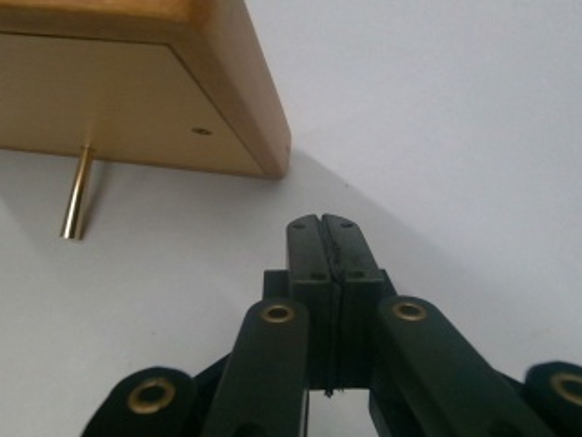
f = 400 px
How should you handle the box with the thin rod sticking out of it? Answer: I should grip it by its body and avoid knocking or bending the rod.
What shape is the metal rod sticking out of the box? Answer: It is a thin, straight cylinder.
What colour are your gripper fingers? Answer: My gripper fingers are black.
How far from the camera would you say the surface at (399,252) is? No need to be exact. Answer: Somewhere near 162 millimetres.
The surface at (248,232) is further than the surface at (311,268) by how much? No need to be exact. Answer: About 89 millimetres further away.
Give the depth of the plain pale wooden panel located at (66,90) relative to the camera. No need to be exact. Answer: Around 107 millimetres.
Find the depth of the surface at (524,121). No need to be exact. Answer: Roughly 194 millimetres from the viewpoint.
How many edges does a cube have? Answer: A cube has twelve edges.
